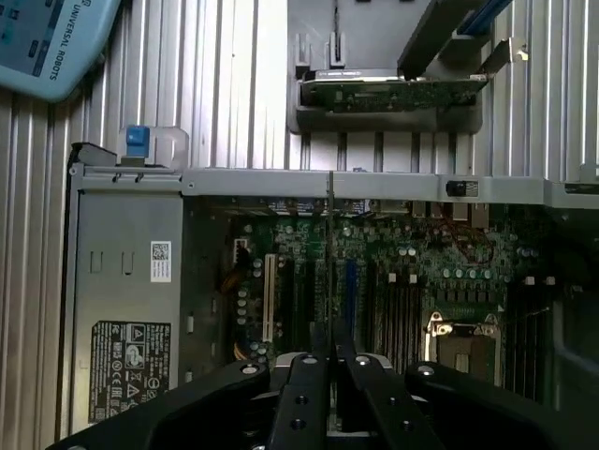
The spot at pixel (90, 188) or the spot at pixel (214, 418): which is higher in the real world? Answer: spot at pixel (214, 418)
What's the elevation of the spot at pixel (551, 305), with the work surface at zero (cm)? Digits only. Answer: 1.6
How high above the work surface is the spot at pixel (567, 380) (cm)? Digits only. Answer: 3.4
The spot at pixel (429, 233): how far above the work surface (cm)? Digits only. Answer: 1.6
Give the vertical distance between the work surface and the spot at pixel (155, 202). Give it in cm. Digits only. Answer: 16.4
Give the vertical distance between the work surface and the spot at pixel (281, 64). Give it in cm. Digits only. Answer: 0.0
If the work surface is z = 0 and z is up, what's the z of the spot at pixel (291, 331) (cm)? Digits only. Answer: 1.7
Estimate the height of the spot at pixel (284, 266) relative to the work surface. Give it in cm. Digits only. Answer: 2.0
